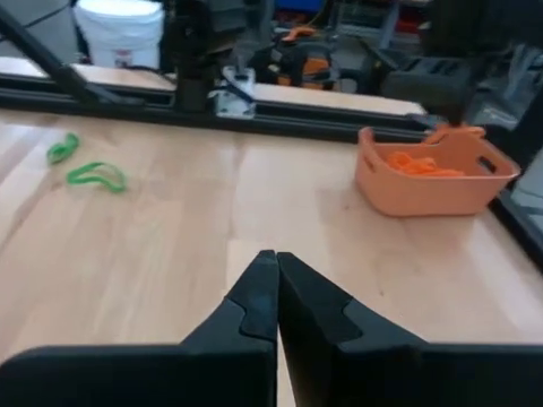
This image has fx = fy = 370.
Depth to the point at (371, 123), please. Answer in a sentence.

I'd estimate 0.556 metres.

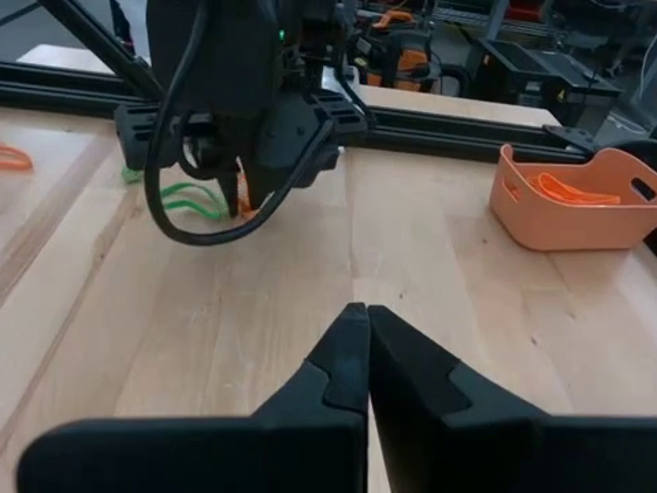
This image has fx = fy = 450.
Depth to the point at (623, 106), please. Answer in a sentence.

I'd estimate 3.102 metres.

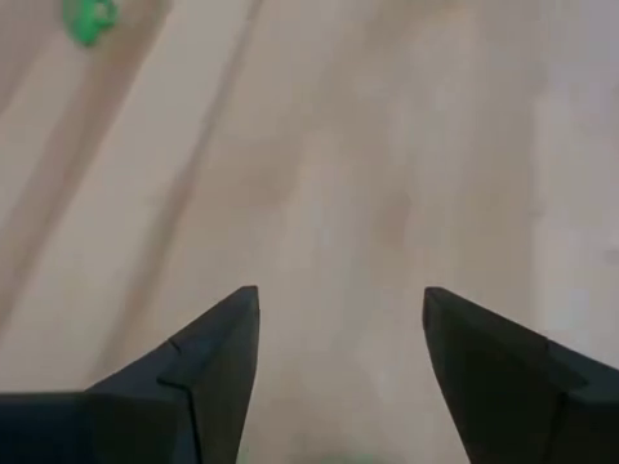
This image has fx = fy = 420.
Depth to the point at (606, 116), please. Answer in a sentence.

I'd estimate 0.287 metres.

